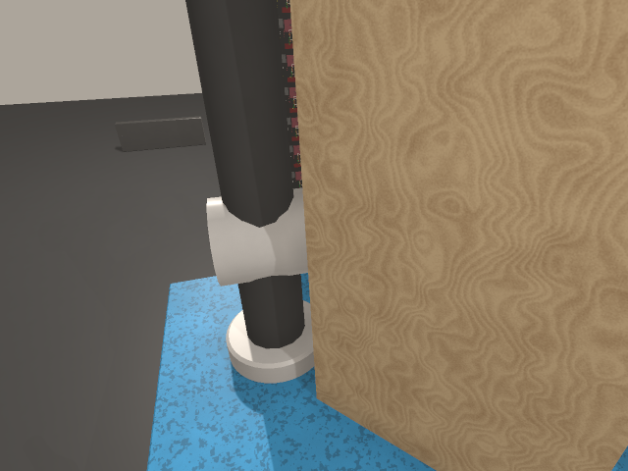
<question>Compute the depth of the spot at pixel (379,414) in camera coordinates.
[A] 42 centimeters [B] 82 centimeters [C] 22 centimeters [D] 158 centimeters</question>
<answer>A</answer>
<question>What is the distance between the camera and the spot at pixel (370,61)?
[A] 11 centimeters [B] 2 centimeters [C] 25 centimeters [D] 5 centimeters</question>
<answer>C</answer>
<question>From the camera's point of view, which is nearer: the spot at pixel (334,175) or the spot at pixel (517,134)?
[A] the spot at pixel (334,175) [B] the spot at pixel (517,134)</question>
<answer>B</answer>
